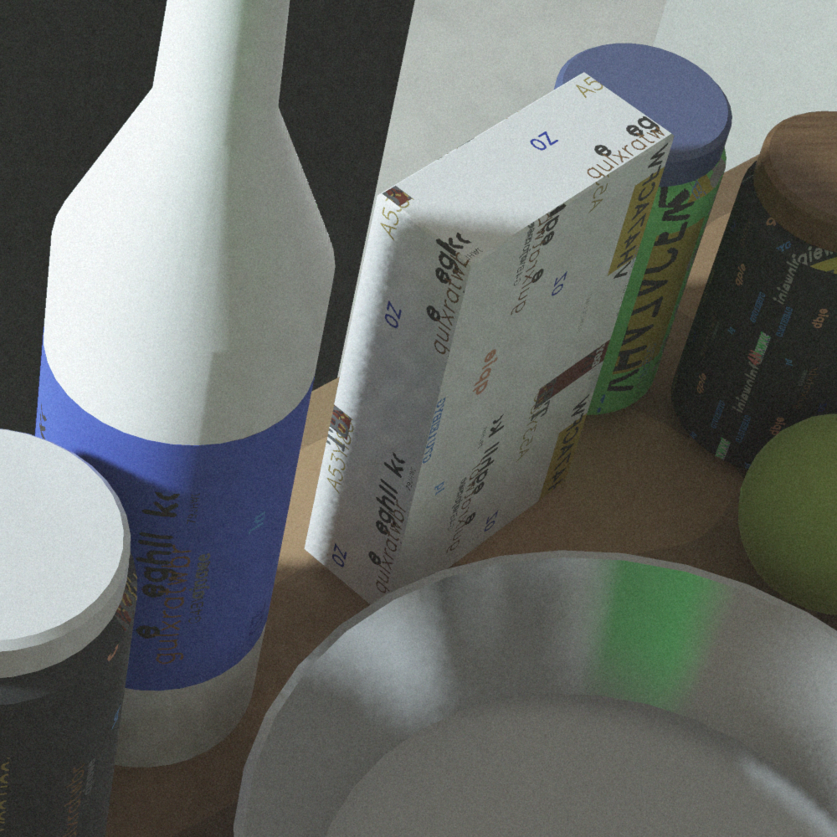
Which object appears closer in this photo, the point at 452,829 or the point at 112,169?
the point at 112,169

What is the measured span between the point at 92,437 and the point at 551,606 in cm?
19.5

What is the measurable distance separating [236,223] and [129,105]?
2.175 feet

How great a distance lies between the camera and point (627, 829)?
30.82 inches

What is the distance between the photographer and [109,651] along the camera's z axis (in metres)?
0.646

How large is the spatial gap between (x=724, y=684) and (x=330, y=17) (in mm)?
633

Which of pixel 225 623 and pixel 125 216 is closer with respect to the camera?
pixel 125 216

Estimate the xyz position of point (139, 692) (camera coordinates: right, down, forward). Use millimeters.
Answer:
(-84, 82, 745)

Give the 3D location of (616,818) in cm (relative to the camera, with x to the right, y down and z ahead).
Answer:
(6.3, 12.6, 78.5)

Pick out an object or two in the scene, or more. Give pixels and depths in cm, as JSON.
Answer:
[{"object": "box", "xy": [481, 334], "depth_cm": 74.9}]

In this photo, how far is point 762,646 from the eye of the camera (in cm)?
80.6

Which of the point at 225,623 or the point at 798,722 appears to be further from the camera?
the point at 798,722

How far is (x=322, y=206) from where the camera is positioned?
1466 mm

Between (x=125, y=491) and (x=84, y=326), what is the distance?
56 millimetres

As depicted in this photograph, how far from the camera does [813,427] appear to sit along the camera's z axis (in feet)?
2.760

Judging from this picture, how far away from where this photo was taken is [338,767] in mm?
769

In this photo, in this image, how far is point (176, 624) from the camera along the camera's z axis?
72.3 cm

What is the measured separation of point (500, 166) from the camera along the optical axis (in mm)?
744
